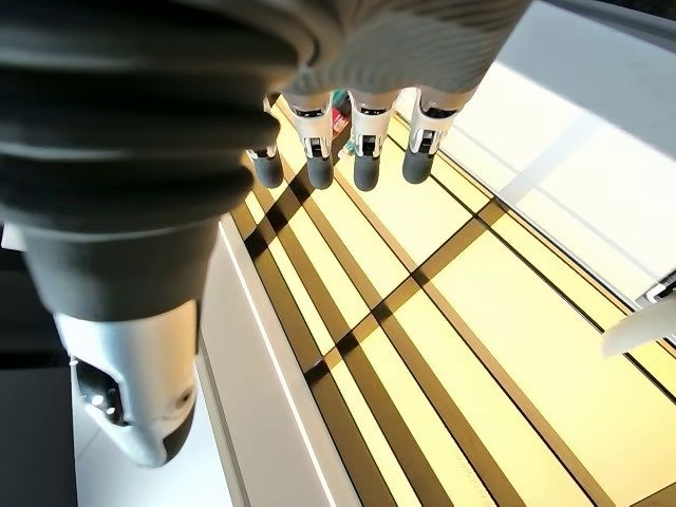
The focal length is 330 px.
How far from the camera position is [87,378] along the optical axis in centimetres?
7.4

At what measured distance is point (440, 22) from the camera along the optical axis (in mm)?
79

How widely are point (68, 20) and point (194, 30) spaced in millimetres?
15

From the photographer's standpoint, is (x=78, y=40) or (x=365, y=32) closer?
(x=78, y=40)

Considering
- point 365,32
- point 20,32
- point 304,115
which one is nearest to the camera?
point 20,32

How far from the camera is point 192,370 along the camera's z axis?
0.082m

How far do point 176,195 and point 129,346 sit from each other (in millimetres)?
31

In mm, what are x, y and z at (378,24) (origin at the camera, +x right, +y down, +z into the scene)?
(13, -58, 80)

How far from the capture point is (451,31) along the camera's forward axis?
0.081 meters

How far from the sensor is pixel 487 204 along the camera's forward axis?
1.916 feet

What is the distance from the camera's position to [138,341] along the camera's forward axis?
6.2 cm

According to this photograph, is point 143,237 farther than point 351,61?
No

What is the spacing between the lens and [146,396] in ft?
0.242

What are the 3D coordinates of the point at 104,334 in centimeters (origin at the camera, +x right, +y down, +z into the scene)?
(-4.0, 1.2, 6.0)

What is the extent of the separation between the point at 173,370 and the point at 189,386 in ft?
0.041

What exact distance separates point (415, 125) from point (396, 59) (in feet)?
0.179

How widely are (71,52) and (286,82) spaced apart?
0.037m

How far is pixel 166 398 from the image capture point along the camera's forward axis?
0.077 meters

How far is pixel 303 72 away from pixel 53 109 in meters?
0.058

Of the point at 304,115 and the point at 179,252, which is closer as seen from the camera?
the point at 179,252

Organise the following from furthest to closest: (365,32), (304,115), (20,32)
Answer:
(304,115), (365,32), (20,32)

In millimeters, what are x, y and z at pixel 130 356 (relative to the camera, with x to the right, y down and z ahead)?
(-37, 17, 64)

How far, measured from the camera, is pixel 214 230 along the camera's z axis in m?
0.069
